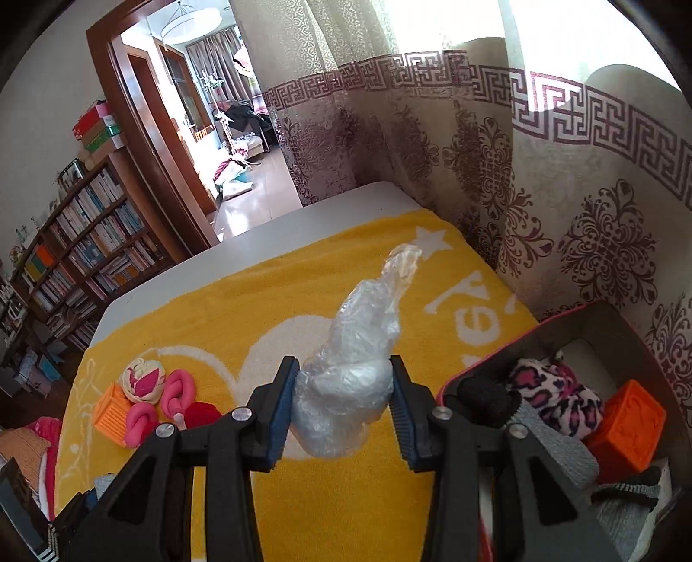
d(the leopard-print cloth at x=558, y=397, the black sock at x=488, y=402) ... 61 millimetres.
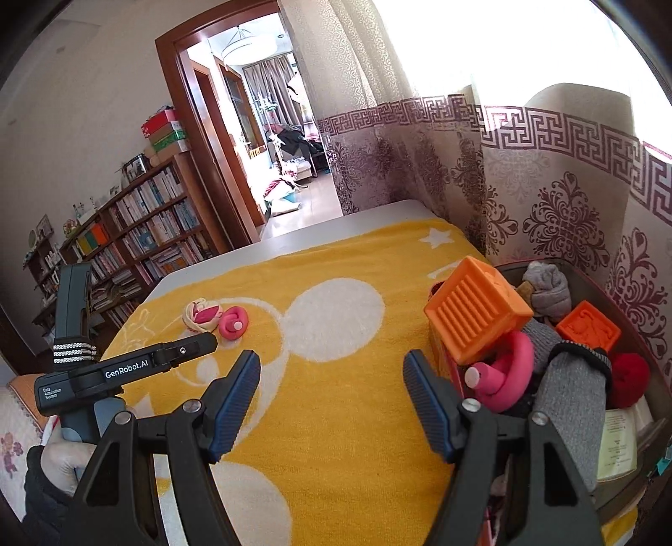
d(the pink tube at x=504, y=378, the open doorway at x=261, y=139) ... 4833 millimetres.
